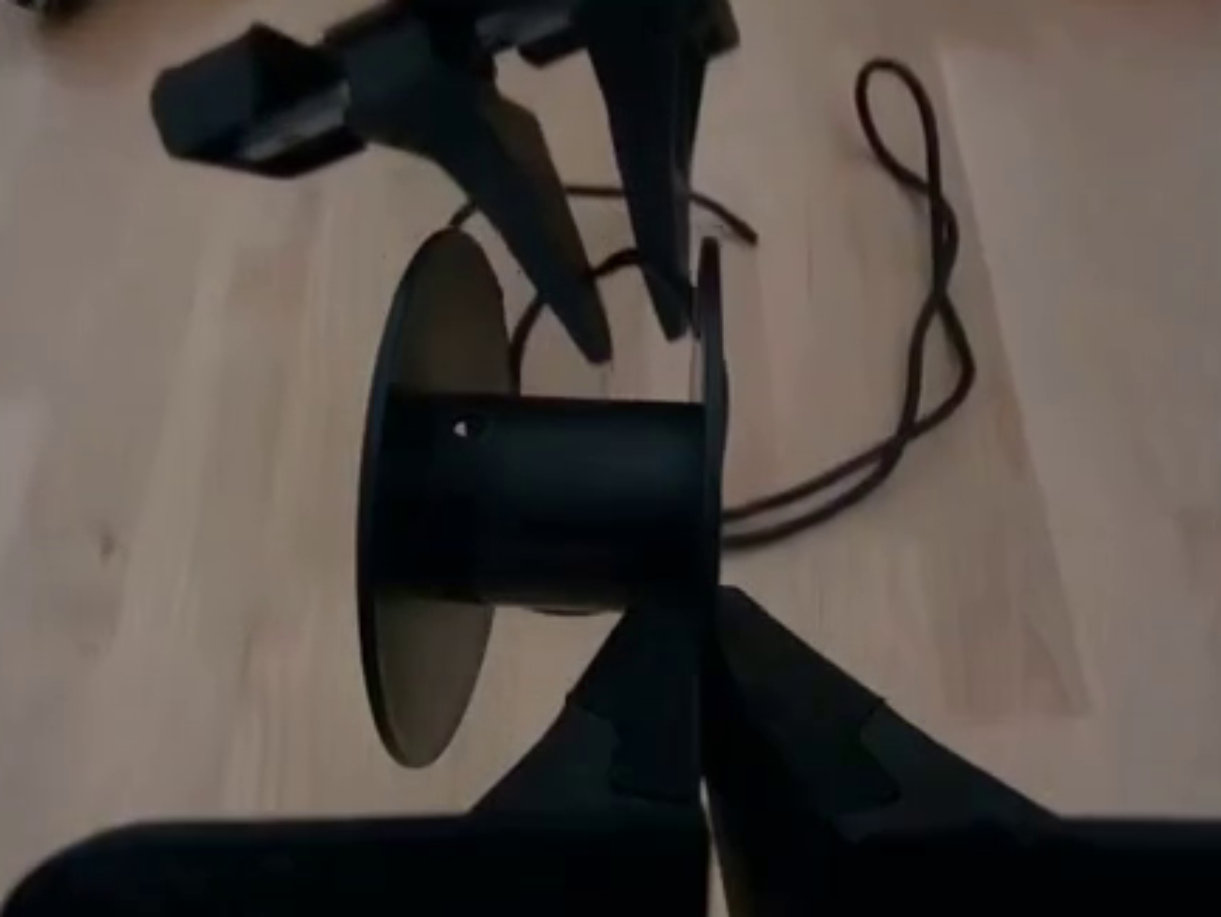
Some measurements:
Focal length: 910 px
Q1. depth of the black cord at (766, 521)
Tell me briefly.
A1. It's roughly 30 centimeters from the lens.

